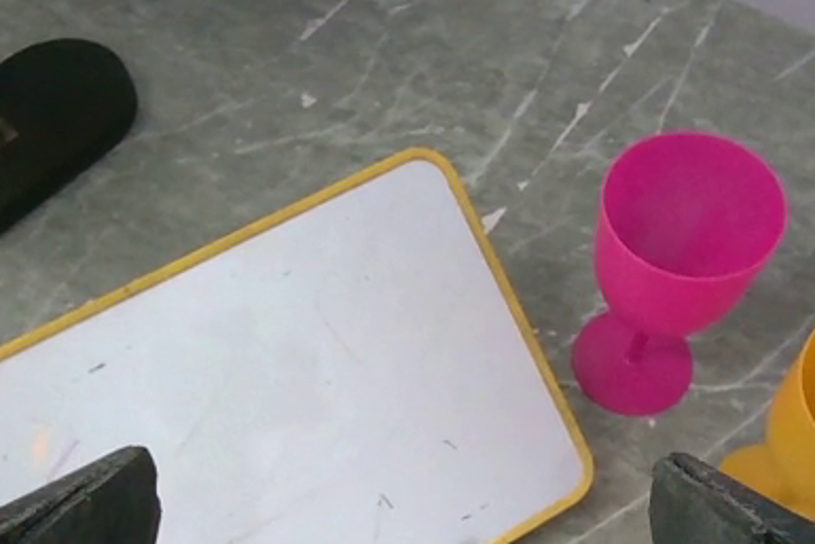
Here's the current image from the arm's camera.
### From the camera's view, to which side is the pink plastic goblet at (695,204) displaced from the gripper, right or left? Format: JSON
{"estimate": "right"}

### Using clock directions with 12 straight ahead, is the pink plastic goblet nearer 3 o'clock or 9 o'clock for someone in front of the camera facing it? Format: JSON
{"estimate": "9 o'clock"}

